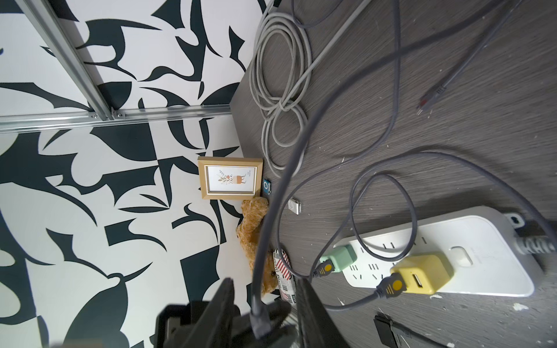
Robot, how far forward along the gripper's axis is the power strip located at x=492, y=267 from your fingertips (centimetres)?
That'd be 7.0 centimetres.
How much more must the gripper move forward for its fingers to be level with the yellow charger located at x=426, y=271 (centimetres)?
About 7.8 centimetres along the axis.
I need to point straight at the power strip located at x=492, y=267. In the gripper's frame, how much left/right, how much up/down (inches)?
The gripper should go 8.4 inches right and 2.7 inches down.
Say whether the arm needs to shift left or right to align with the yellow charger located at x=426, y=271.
Right, as far as I can tell.
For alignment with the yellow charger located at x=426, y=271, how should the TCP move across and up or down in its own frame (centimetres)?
Move 16.3 centimetres right and 8.4 centimetres down.
